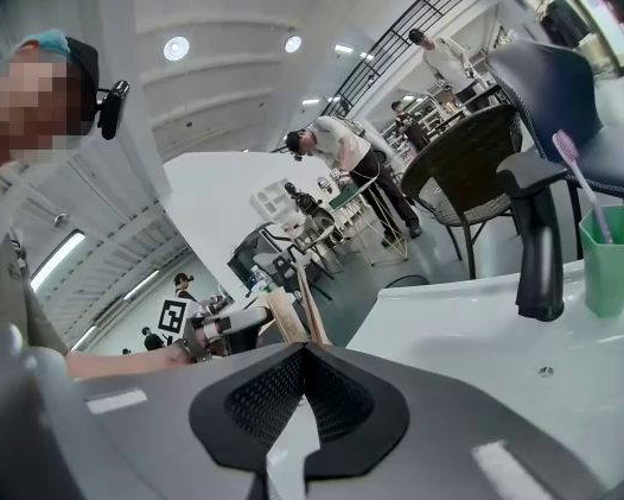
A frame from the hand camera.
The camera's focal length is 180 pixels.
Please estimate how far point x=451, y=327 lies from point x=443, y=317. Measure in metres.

Approx. 0.022 metres.

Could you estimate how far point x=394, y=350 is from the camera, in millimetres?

Approx. 234 millimetres.

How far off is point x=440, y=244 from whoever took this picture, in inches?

Approx. 44.5 inches.

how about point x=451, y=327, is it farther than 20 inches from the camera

No.

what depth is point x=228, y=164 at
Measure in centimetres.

Approx. 309.9 centimetres.

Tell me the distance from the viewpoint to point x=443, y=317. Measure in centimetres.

Approx. 21.7 centimetres.

